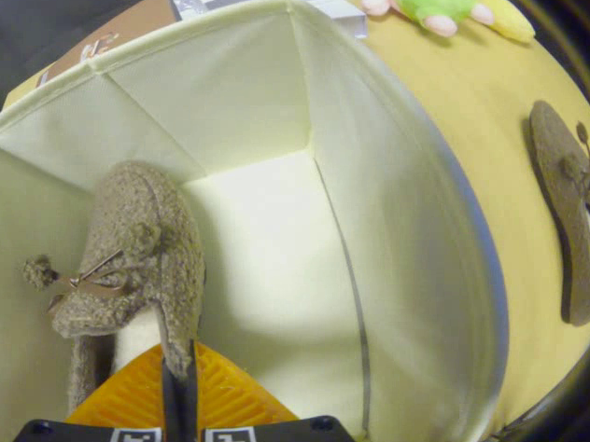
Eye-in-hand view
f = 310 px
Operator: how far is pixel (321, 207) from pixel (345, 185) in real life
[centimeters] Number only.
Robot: 5.4
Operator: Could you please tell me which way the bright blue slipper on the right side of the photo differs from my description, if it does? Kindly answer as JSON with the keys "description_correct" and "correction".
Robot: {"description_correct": false, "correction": "The slipper on the right is brown, not bright blue."}
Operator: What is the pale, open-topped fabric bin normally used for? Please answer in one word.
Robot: Storage
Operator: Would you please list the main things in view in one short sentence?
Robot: There are two brown fuzzy slippers, a pale fabric bin, an orange gripper, a yellow tabletop and part of a colourful soft toy.
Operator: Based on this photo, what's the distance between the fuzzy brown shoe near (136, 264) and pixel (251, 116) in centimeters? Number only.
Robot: 12.6
